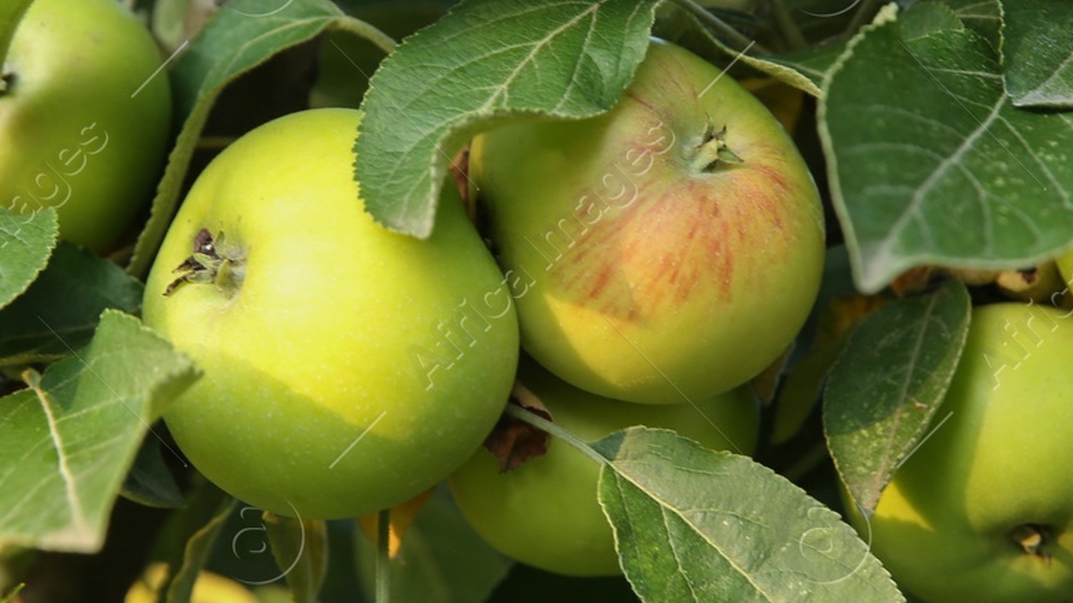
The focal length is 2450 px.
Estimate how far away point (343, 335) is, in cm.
38.8
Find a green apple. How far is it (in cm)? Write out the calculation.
Pixel: (323, 328)
Opposite edges: (228, 151), (418, 491)
Size in the image = sqrt((418 - 228)^2 + (491 - 151)^2) = 389 px
Actual size ≈ 6.3 cm
Depth = focal length * actual size / size in the image = 2450 * 6.3 / 389 = 39.7 cm
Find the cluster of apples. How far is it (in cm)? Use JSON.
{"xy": [631, 287], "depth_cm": 40.0}
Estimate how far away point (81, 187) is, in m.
0.435
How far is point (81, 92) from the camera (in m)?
0.429
